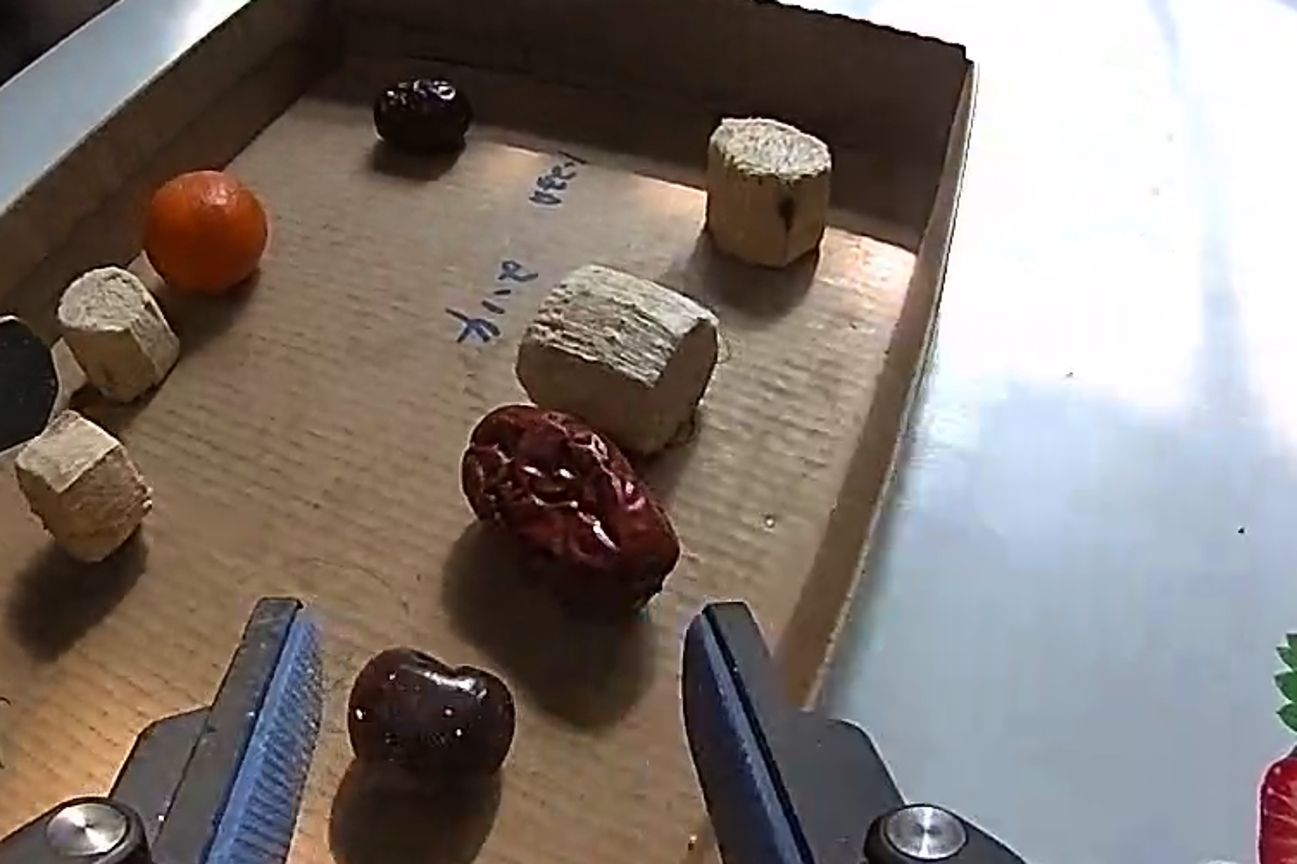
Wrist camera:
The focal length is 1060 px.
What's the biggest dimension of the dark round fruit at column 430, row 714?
2.7 centimetres or so.
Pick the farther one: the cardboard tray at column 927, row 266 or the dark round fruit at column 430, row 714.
The cardboard tray is more distant.
